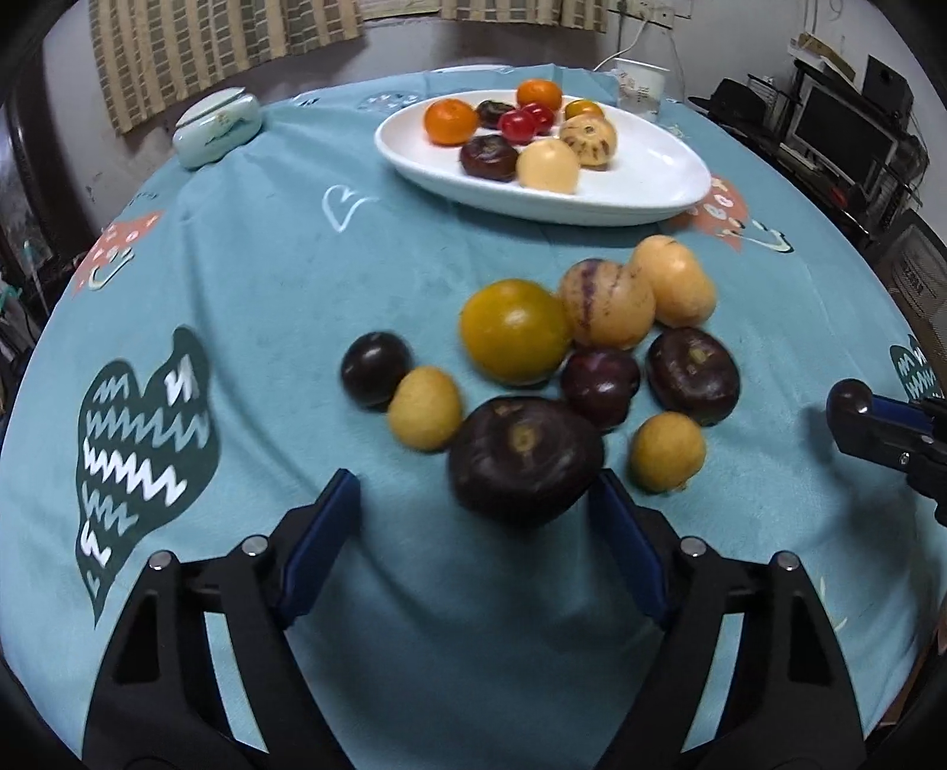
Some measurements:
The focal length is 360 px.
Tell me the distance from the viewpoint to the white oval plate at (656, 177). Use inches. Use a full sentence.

The z-distance from the camera to the white oval plate at (656, 177) is 9 in.

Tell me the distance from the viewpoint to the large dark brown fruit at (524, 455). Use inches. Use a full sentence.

The z-distance from the camera to the large dark brown fruit at (524, 455) is 4 in.

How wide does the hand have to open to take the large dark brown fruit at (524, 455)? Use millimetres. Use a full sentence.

To fit around the large dark brown fruit at (524, 455), the fingers should spread 42 mm.

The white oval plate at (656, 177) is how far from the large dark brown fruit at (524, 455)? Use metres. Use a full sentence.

The direct distance between the large dark brown fruit at (524, 455) and the white oval plate at (656, 177) works out to 0.26 m.

